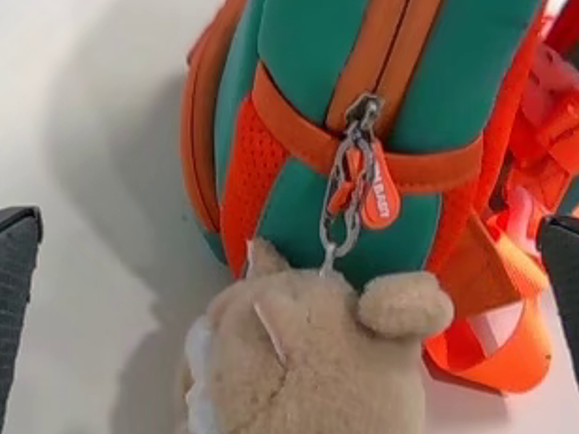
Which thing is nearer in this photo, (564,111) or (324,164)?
(324,164)

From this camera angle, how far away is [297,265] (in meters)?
0.196

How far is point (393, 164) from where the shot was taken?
17.4cm

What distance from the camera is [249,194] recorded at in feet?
0.655

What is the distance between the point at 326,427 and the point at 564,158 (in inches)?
5.38

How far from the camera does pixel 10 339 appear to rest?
93 mm

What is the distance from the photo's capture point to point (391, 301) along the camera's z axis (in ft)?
0.549

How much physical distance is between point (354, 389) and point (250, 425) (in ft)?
0.080

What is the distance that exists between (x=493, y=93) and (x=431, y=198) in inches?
1.12

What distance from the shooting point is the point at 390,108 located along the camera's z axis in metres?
0.171

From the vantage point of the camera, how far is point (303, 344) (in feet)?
0.550

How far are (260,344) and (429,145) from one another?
62 millimetres

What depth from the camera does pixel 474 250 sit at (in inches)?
8.52

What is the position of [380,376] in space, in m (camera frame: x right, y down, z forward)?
(0.020, 0.036, 0.171)

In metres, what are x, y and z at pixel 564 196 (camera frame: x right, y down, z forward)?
(0.096, -0.007, 0.265)

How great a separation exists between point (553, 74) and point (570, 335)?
6.78 inches

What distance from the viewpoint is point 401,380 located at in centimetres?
17.4

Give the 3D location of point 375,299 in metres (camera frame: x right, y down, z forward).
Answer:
(0.019, 0.019, 0.169)

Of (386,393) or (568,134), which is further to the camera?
(568,134)

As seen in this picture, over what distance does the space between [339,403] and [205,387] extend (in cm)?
3.1

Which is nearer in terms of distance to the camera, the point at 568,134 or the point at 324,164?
the point at 324,164
